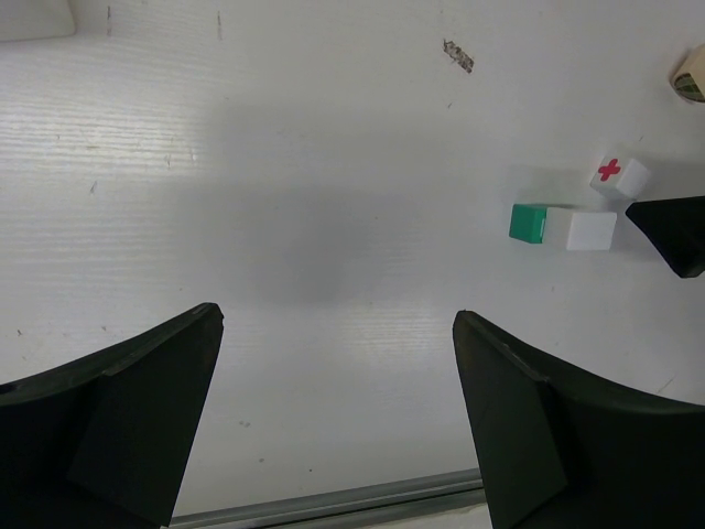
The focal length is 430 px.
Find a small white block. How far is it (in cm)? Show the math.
Pixel: (571, 228)
Edges: (545, 227), (613, 232)
Size in the image = √((613 - 545)² + (232 - 227)²) = 68 px
Actual size ≈ 5.2 cm
Distance from the camera = focal length · actual size / size in the image = 430 · 5.2 / 68 = 32.9 cm
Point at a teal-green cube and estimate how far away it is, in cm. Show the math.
Pixel: (527, 215)
Edges: (525, 241), (530, 204)
Size in the image = √((530 - 525)² + (241 - 204)²) = 37 px
Actual size ≈ 3.1 cm
Distance from the camera = focal length · actual size / size in the image = 430 · 3.1 / 37 = 36.0 cm
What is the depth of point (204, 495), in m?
0.362
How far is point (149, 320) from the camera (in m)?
0.310
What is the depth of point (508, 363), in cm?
9.8
